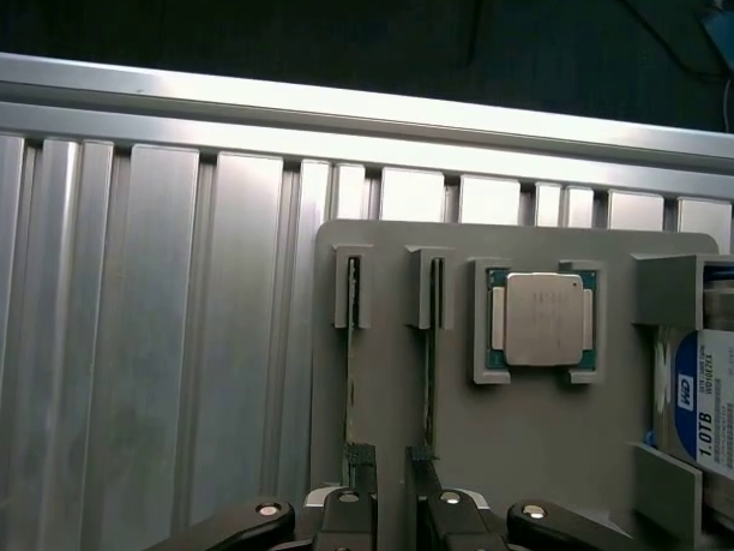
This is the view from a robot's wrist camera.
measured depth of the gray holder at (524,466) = 22.7 centimetres.
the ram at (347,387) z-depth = 20.9 centimetres.
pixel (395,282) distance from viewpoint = 22.5 centimetres.
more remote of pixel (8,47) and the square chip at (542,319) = Pixel (8,47).
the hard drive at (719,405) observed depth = 19.2 centimetres.
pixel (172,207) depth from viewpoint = 22.3 centimetres.
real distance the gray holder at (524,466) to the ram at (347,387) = 9.7 centimetres.
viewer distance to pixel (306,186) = 22.9 centimetres.
